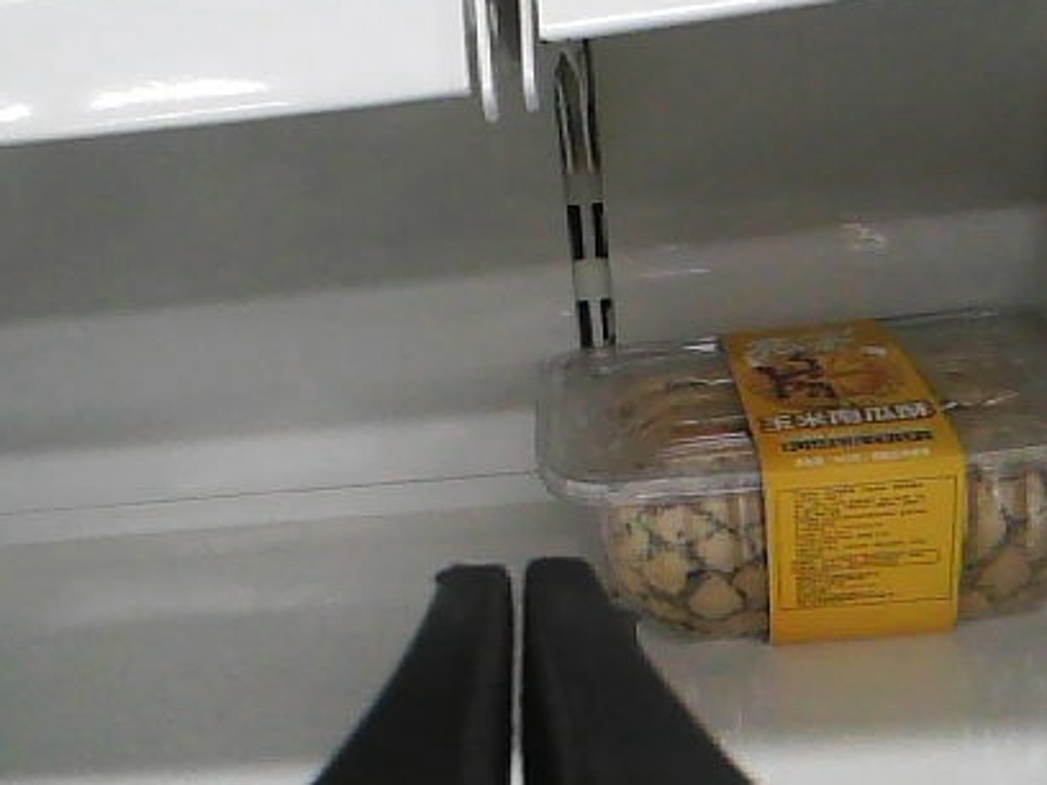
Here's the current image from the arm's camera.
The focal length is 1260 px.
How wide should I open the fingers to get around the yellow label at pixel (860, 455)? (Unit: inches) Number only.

2.8

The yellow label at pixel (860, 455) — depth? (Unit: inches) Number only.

18.4

